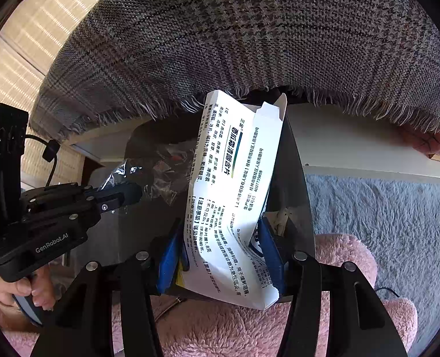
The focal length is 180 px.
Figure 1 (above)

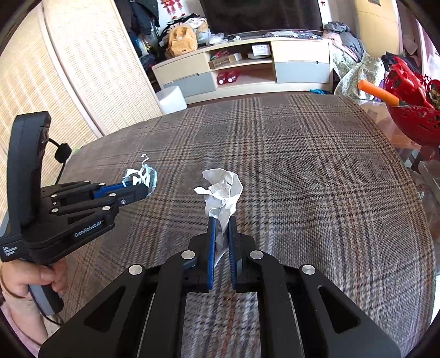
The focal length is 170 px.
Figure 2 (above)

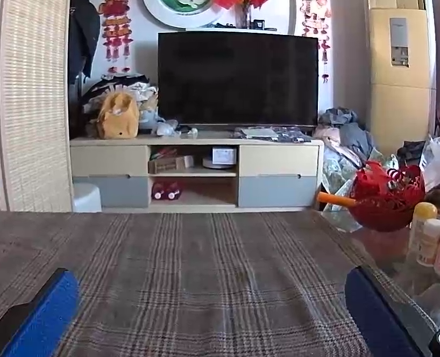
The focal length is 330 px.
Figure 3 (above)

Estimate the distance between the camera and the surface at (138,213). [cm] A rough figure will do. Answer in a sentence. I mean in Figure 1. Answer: I'd estimate 16cm.
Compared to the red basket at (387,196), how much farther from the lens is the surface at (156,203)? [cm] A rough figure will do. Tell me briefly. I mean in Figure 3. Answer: Around 124cm deeper.
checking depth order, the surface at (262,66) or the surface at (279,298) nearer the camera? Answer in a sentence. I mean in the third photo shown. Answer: The surface at (279,298) is closer.
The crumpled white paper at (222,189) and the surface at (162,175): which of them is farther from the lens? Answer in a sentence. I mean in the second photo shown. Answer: The surface at (162,175), it's more distant.
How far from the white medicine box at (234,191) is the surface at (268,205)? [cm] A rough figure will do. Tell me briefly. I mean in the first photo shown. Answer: approx 3cm
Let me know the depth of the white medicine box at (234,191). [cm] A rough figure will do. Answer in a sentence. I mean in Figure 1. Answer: It's about 10cm away.
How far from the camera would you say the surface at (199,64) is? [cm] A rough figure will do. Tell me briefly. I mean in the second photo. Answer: Looks like 112cm.
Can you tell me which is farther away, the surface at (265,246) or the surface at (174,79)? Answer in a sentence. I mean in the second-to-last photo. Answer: It would be the surface at (174,79).
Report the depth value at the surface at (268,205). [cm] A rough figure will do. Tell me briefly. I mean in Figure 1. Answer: Maybe 12cm.
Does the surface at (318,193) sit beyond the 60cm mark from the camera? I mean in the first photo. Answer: no
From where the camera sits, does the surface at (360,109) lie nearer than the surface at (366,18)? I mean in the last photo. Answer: no
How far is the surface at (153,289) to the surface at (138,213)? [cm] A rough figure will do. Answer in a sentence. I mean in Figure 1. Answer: It's about 12cm.
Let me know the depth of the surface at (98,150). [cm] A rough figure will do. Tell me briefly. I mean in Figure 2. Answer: Approximately 43cm.
